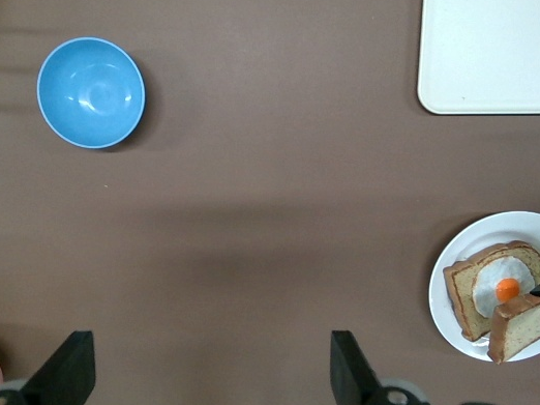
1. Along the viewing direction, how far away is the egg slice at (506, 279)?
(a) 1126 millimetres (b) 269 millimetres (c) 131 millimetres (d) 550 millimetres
(d)
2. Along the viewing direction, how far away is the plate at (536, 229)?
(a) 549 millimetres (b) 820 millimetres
(a)
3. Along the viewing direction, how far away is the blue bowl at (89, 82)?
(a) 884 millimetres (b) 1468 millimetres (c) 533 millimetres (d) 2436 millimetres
(c)
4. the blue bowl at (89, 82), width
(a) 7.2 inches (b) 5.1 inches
(b)
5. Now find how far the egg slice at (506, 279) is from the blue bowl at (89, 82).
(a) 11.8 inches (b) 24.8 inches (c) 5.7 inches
(b)
